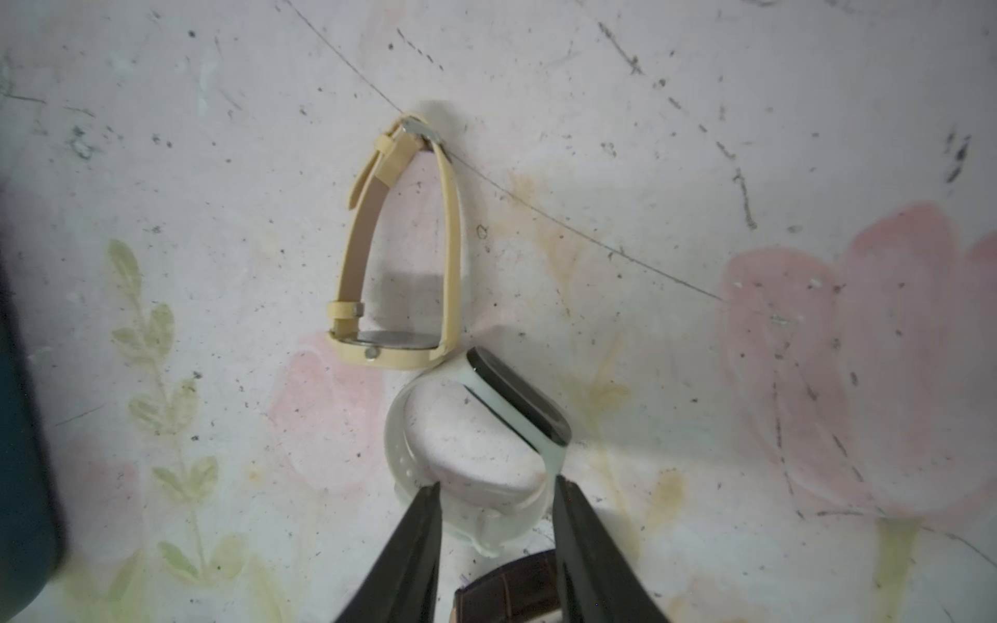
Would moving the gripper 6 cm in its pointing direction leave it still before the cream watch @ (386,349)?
no
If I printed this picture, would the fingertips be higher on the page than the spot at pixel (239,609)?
yes
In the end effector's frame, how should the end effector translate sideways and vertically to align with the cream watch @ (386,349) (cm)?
left by 3.3 cm, up by 3.0 cm
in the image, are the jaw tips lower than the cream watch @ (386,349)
yes
